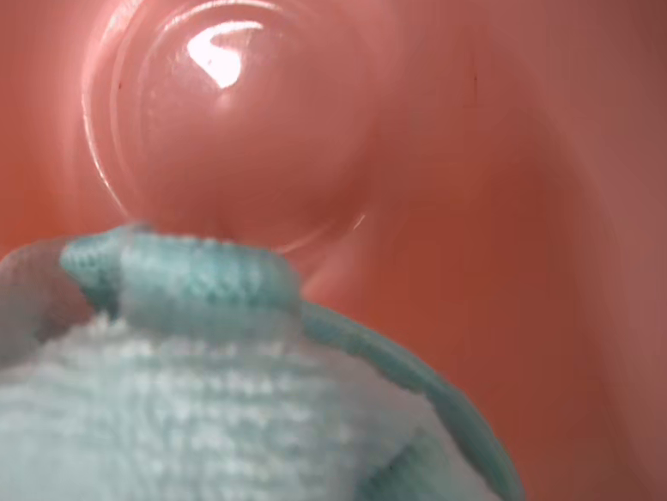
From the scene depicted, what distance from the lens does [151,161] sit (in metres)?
0.22

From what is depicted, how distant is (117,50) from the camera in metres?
0.21

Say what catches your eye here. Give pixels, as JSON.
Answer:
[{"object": "shiny bucket floor", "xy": [223, 100]}]

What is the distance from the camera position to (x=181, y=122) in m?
0.21

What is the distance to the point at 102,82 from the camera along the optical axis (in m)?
0.21

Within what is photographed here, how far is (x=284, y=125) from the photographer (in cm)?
21.9

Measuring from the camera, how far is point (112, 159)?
0.21m

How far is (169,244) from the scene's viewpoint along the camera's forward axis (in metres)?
0.07
